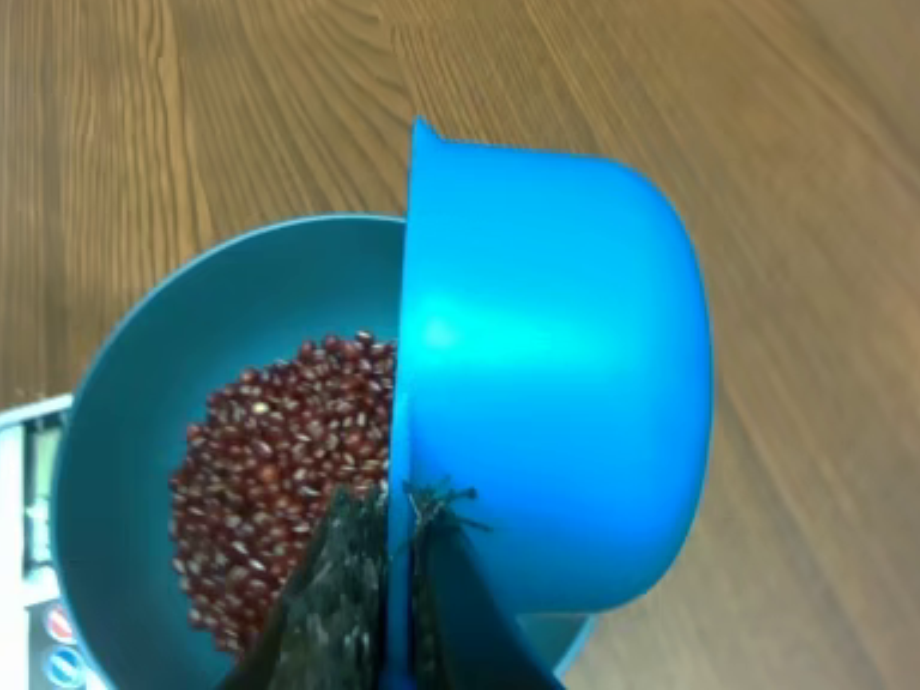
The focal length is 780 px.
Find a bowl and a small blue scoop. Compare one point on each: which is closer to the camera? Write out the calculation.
Bowl: at (291, 283), depth ~ 29.2 cm
Small blue scoop: at (552, 377), depth ~ 9.4 cm
Comparison: 9.4 < 29.2
Closer: small blue scoop
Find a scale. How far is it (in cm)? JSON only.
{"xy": [20, 638], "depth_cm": 28.0}
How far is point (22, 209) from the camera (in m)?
0.40
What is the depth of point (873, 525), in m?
0.32
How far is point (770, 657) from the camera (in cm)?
29.1
